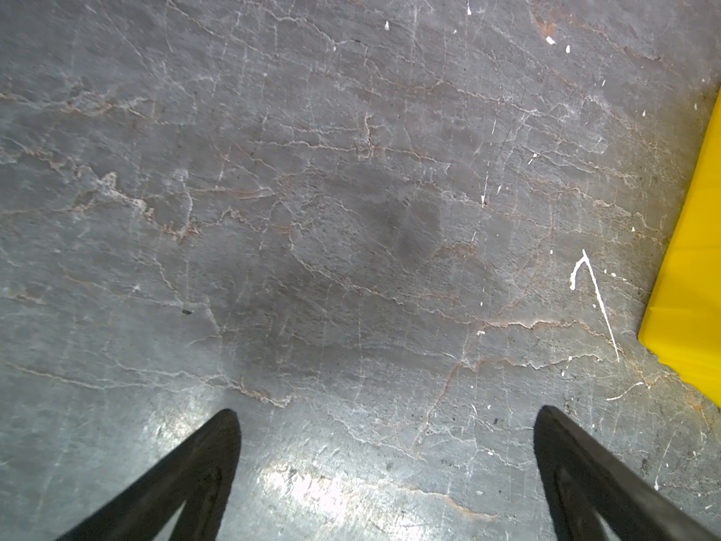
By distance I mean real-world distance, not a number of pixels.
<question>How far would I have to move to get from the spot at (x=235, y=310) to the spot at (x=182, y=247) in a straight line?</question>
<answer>Roughly 33 millimeters in a straight line.</answer>
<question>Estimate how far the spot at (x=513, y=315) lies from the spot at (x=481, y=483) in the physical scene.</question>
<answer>The distance is about 84 millimeters.</answer>
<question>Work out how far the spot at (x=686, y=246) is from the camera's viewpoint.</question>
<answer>It's about 175 millimeters away.</answer>
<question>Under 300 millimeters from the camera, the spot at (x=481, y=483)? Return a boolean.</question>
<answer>true</answer>
